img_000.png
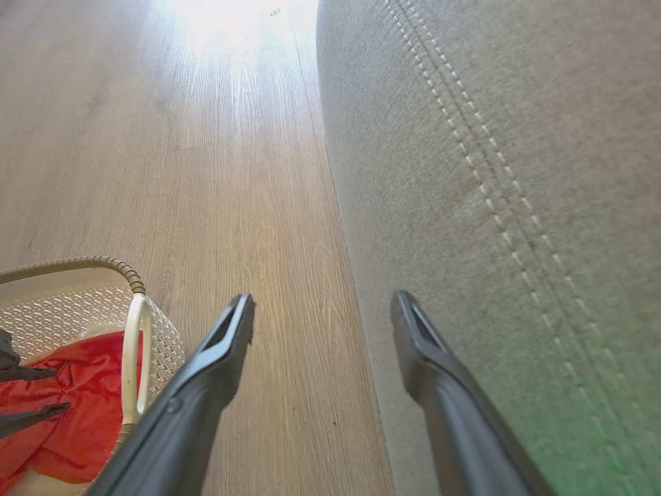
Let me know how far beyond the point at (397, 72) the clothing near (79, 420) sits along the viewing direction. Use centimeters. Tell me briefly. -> The gap is 19.5 cm.
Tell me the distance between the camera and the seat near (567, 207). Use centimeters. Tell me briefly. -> The seat near (567, 207) sits about 10.2 cm away.
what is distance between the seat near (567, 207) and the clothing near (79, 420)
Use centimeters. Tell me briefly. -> About 48.6 cm, straight-line.
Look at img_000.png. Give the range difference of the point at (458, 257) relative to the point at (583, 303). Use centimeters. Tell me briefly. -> 3.0 cm more distance.
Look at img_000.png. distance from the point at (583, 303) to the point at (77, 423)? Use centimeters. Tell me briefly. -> Around 47.9 cm.
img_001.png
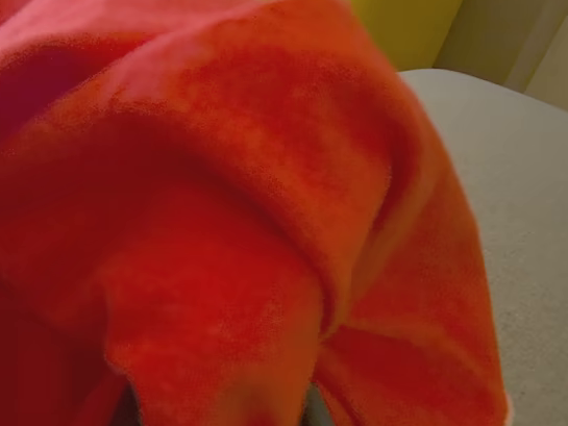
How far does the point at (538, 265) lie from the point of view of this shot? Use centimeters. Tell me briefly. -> Around 36.6 cm.
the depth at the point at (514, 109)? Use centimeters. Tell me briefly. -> 67.4 cm from the camera.
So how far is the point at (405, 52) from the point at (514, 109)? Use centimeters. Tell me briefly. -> Estimated: 28.0 cm.
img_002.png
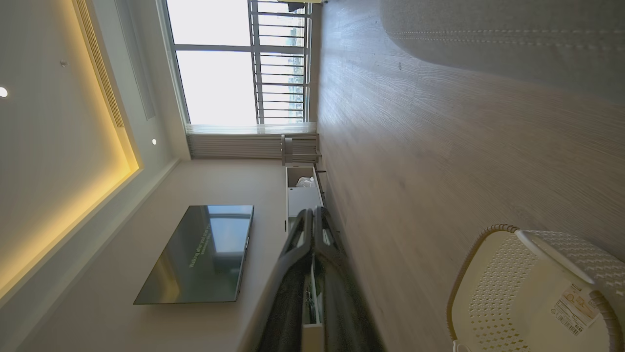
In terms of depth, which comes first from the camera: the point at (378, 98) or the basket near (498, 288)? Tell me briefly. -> The basket near (498, 288) is closest.
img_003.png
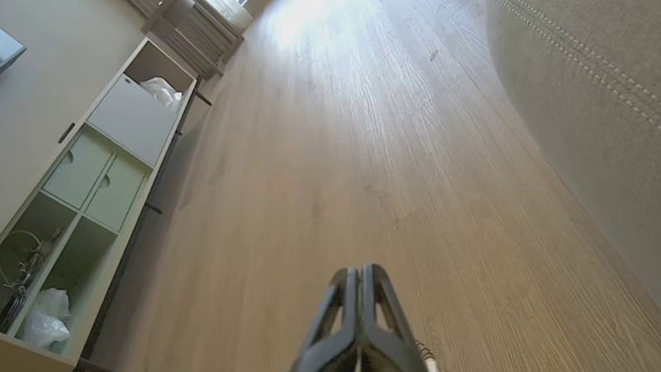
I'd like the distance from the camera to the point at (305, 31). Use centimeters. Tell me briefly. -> 217.0 cm, roughly.
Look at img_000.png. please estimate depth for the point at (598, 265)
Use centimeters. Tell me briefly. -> Looks like 9.2 cm.
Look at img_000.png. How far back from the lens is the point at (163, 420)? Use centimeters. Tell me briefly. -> Around 6.6 cm.
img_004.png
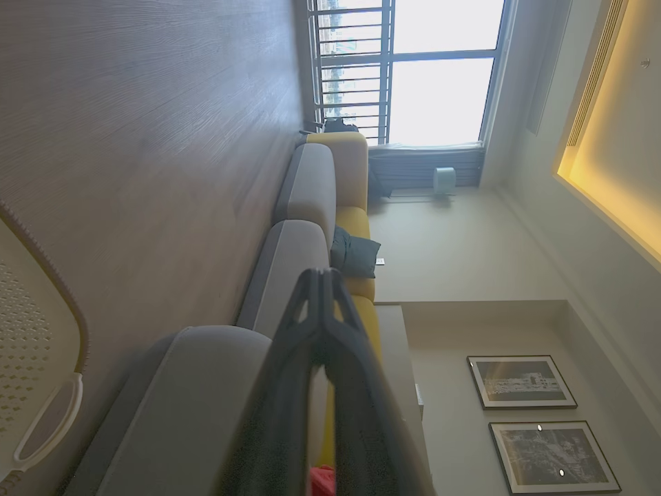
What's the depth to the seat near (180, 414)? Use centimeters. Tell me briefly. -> Looks like 57.4 cm.
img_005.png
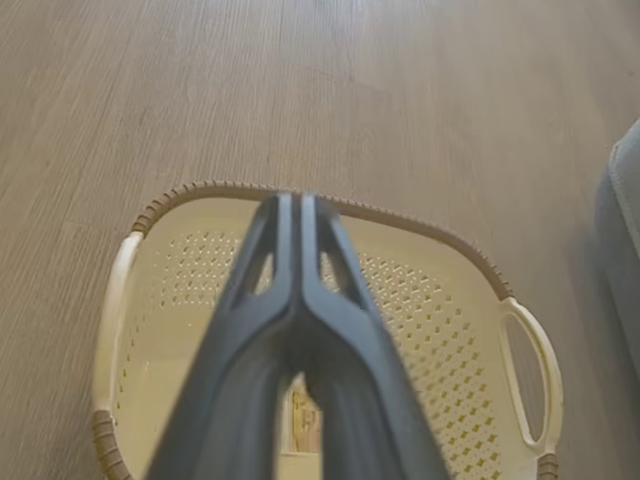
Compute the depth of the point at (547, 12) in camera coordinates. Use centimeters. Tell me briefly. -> It's about 111.8 cm away.
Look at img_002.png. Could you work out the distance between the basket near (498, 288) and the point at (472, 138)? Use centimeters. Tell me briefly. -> Around 36.2 cm.
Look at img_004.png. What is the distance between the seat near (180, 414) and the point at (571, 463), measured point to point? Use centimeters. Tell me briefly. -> roughly 244.8 cm
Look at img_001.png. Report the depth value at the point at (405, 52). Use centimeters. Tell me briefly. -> Estimated at 90.2 cm.
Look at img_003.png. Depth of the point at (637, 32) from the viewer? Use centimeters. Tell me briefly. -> Its depth is about 20.7 cm.
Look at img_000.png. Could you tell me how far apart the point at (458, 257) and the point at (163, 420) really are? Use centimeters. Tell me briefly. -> About 10.0 cm apart.
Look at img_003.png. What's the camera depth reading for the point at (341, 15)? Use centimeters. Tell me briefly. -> Approximately 189.7 cm.
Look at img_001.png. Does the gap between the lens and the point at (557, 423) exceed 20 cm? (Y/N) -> Y
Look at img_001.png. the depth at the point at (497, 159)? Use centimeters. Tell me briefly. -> Maybe 51.0 cm.
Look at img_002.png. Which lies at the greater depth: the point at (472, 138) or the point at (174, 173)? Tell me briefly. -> It would be the point at (174, 173).
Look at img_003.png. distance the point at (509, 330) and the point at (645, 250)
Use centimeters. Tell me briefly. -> roughly 33.5 cm
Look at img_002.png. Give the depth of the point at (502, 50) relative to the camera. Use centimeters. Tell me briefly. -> Roughly 16.1 cm.
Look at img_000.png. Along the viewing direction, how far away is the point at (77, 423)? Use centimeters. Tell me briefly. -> It's roughly 36.4 cm from the lens.
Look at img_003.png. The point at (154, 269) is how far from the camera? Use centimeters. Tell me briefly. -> Somewhere near 167.0 cm.
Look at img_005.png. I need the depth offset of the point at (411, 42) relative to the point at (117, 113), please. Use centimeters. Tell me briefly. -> Around 26.0 cm deeper.
